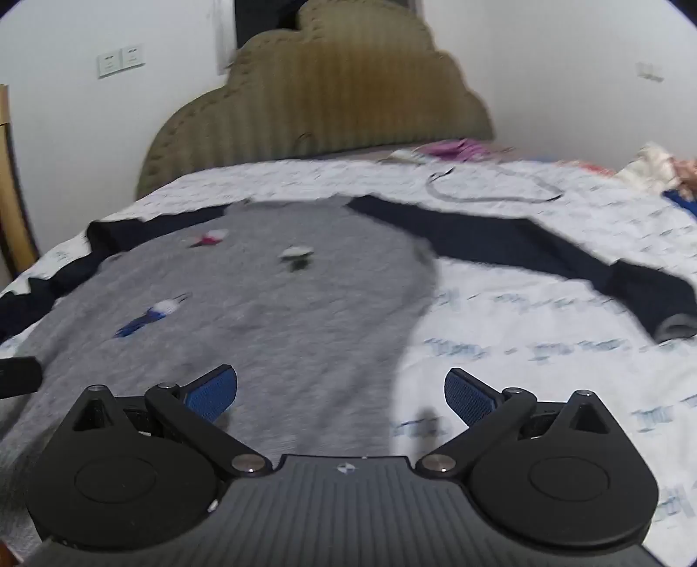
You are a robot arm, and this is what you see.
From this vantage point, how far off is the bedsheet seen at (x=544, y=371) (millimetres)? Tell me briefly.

Looks like 176 mm.

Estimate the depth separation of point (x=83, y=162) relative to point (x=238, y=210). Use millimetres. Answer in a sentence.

It's 270 mm deeper.

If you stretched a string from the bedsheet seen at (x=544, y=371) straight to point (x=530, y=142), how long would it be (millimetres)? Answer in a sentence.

It comes to 2168 mm.

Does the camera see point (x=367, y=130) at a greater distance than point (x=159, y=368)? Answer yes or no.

Yes.

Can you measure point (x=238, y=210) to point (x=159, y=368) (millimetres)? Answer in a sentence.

I'd say 356 mm.

